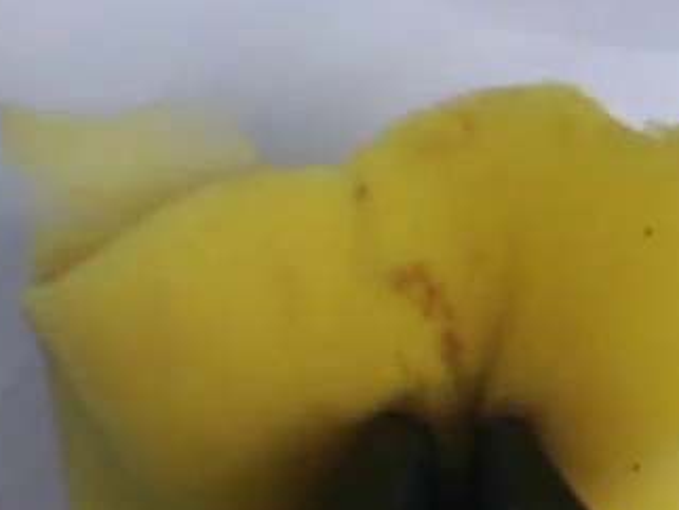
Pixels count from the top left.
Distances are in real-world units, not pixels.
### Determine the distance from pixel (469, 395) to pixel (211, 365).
~3.1 cm

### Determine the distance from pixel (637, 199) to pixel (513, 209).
~1.6 cm

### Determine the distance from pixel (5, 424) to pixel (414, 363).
~8.4 cm

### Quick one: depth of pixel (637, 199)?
~13.0 cm

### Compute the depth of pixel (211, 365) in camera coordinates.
~12.6 cm

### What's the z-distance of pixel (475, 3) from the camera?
~18.4 cm

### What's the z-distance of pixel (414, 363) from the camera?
~12.5 cm

